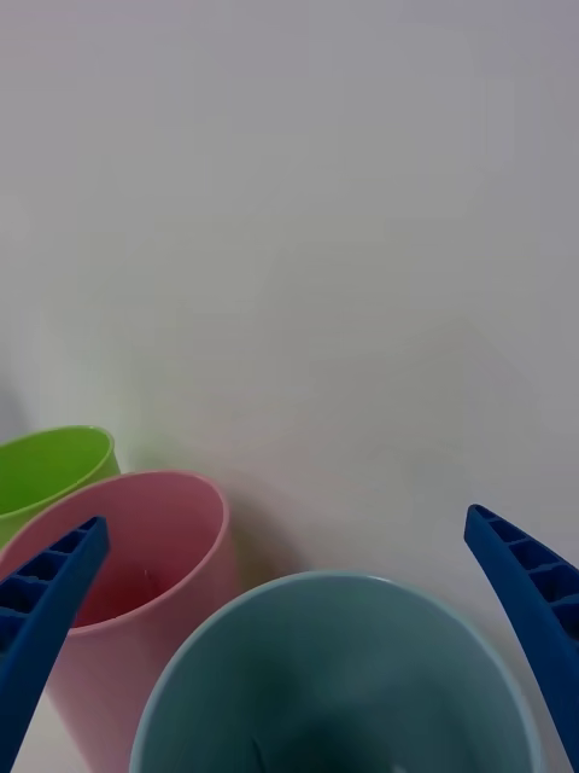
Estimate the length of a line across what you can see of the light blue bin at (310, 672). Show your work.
Real size: about 15.9 cm
Edge pixels: (164, 672), (507, 672)
Size in the image = 507 - 164 = 343 px
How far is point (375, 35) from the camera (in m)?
0.202
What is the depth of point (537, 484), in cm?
22.4
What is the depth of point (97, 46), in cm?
33.3
